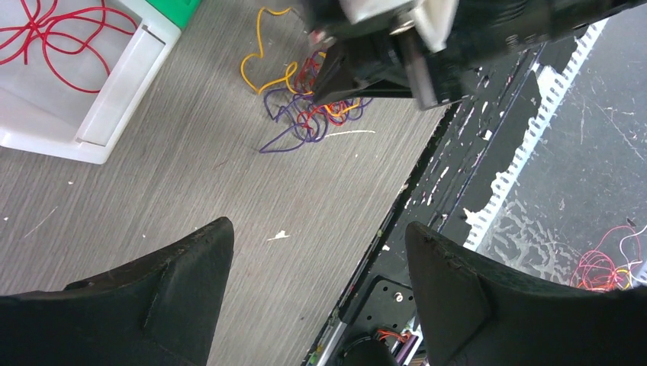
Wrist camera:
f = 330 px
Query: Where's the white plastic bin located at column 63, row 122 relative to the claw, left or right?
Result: left
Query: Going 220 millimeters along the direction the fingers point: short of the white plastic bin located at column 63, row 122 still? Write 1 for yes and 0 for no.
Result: 0
